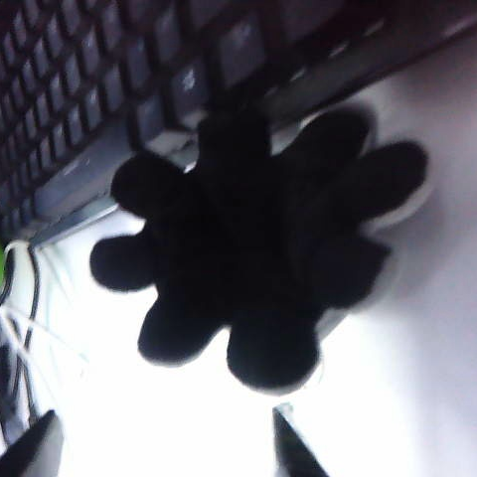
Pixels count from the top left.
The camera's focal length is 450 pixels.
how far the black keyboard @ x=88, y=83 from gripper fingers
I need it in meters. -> 0.137 m.
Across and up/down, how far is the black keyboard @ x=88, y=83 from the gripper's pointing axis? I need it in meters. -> Left 0.041 m and up 0.039 m.
